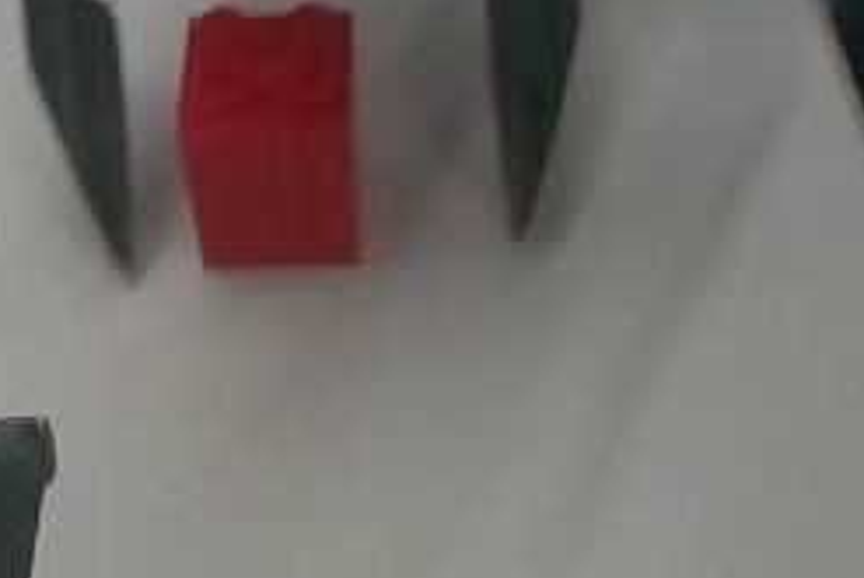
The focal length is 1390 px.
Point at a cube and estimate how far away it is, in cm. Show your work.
Pixel: (274, 134)
Endpoints: (264, 13), (273, 269)
Size in pixels = sqrt((273 - 264)^2 + (269 - 13)^2) = 256 px
True size: about 4.6 cm
Depth = focal length * true size / size in pixels = 1390 * 4.6 / 256 = 25.0 cm
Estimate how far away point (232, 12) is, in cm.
24.7
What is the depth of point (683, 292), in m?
0.249
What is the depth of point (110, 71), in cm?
26.0
